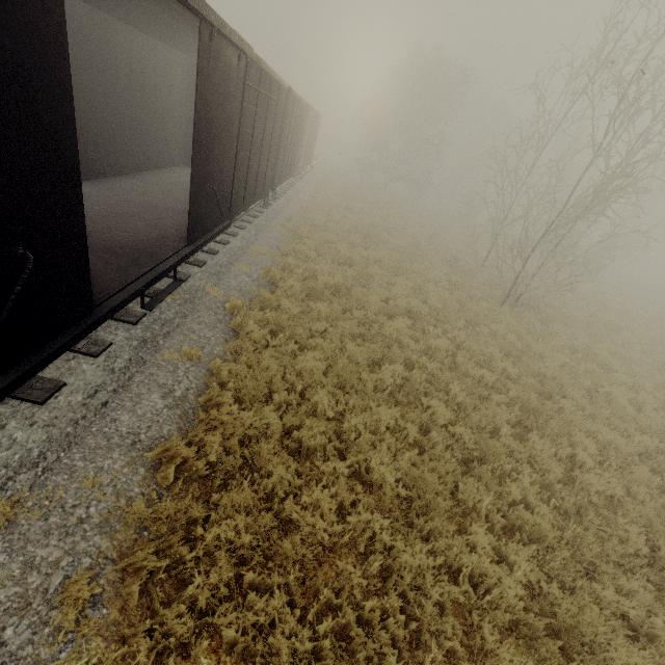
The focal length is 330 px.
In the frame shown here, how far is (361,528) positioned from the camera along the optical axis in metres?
4.21

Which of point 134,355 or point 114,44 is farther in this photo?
point 114,44

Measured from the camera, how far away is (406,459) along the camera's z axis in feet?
17.8

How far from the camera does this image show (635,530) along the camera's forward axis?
5.25m

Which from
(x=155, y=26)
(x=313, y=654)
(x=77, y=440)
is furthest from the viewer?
(x=155, y=26)

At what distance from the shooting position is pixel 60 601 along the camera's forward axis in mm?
2883

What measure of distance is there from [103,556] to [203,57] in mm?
6597

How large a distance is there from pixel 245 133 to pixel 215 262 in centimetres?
332

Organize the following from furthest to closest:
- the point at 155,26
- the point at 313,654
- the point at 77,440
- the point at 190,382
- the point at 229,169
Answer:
the point at 155,26, the point at 229,169, the point at 190,382, the point at 77,440, the point at 313,654

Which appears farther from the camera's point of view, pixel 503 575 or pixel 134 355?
pixel 134 355

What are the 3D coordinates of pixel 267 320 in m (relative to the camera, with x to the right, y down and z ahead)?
(-1.53, -0.28, 7.81)

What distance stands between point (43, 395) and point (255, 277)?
5883mm

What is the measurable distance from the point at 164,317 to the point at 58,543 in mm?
4062

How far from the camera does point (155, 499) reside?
394cm

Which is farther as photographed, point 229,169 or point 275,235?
point 275,235

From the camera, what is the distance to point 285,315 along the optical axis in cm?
755

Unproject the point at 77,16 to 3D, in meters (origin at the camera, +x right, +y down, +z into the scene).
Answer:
(-5.07, -6.29, 6.61)

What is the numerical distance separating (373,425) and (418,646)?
2.90 meters

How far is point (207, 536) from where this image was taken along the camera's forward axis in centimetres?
357

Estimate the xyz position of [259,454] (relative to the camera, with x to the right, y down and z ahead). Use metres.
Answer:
(-1.08, 1.80, 4.90)

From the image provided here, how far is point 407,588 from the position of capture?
393 cm

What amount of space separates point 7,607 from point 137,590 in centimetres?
94
